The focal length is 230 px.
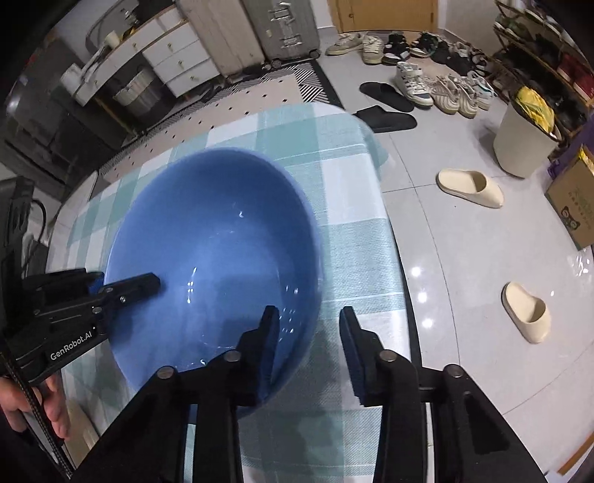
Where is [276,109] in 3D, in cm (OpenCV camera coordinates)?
(-4.1, -19.5, 25.2)

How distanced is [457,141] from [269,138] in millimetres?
827

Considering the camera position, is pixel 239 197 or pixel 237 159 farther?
pixel 239 197

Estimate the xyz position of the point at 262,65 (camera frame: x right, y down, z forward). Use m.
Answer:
(-0.274, -1.180, 1.006)

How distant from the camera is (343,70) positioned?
908 mm

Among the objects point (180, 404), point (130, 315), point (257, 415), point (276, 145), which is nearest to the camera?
point (180, 404)

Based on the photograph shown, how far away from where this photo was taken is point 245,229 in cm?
17.3

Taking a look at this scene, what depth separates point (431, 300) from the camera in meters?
0.56

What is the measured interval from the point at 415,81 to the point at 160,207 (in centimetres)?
107.7

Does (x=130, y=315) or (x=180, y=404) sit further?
(x=130, y=315)

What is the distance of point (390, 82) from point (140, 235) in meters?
1.21

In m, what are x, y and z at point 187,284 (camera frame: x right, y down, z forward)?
(-0.102, 0.023, 0.174)

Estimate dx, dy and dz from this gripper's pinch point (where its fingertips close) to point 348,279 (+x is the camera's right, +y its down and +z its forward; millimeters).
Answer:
(31, -20, 48)

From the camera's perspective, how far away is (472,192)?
1.895ft

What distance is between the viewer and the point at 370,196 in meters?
0.19

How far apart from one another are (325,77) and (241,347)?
4.172ft

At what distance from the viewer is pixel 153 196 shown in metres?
0.14

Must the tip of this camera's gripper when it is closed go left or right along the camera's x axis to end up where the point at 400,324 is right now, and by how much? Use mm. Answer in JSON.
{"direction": "right", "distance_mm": 69}

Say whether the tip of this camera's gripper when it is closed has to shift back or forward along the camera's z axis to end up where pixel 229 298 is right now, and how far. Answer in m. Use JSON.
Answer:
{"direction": "forward", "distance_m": 0.039}

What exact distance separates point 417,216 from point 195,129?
3.827 ft

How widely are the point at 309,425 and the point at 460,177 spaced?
791mm

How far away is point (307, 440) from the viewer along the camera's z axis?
0.14 meters

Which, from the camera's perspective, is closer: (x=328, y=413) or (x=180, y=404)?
(x=180, y=404)

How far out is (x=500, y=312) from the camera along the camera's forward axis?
48.9cm

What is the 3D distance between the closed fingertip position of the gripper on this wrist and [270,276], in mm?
49

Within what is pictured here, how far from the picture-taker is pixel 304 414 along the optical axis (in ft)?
0.50

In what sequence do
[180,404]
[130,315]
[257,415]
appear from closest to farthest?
[180,404] < [130,315] < [257,415]
